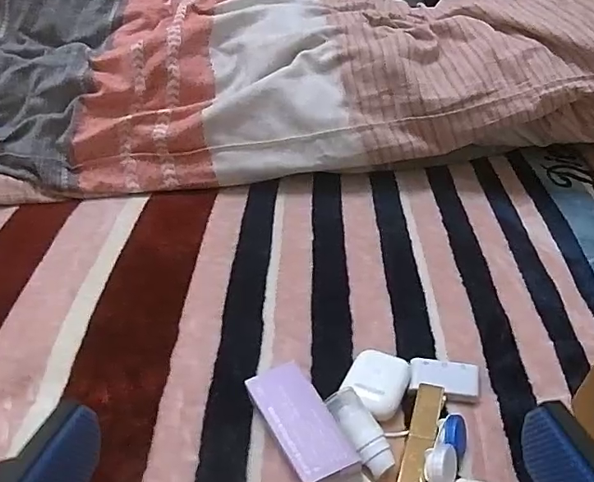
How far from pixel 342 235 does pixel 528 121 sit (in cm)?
30.0

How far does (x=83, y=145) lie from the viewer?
20.28 inches

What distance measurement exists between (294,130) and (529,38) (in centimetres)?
32.1

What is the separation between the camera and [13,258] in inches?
17.10

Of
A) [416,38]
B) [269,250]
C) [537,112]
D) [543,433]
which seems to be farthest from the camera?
[416,38]

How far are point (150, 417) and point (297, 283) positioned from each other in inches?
6.98

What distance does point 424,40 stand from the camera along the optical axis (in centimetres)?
57.3

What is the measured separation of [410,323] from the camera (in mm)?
402

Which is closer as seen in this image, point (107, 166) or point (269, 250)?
point (269, 250)

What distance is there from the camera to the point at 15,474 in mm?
76

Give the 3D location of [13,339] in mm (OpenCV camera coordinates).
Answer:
(-230, 78, 356)

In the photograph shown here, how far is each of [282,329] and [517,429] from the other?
0.195 metres

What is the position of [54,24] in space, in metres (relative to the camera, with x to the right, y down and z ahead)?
(-0.324, -0.291, 0.574)

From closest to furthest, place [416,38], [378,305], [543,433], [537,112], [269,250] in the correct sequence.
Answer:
[543,433], [378,305], [269,250], [537,112], [416,38]

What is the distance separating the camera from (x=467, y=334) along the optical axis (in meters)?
0.394

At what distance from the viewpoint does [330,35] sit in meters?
0.577

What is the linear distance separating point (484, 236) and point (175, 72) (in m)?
0.381

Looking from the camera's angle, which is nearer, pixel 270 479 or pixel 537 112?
pixel 270 479

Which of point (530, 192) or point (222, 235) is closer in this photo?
point (222, 235)

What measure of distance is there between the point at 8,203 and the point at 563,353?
0.580 m

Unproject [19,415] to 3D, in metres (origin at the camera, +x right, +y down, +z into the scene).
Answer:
(-0.197, 0.121, 0.301)

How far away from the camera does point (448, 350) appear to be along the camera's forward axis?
381 mm

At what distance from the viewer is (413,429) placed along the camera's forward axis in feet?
0.999
